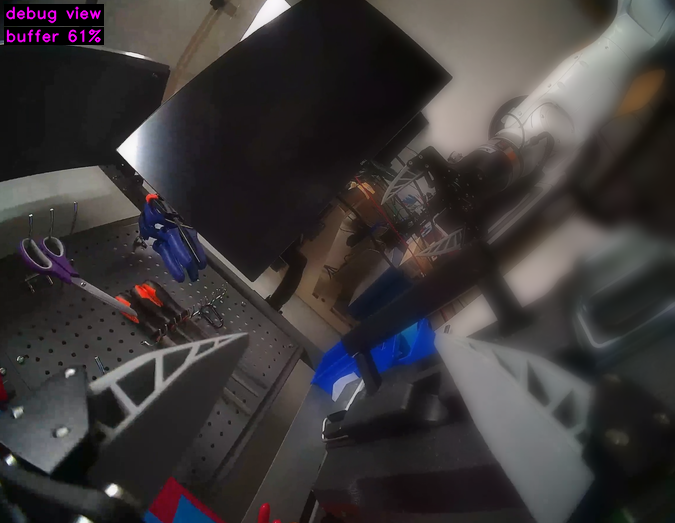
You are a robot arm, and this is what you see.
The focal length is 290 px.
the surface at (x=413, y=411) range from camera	138 mm
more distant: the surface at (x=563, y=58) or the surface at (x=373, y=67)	The surface at (x=563, y=58)
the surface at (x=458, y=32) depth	1786 mm
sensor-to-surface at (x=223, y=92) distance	497 mm
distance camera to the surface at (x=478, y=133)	1939 mm
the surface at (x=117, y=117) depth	570 mm
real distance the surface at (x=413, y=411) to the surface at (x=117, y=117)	807 mm
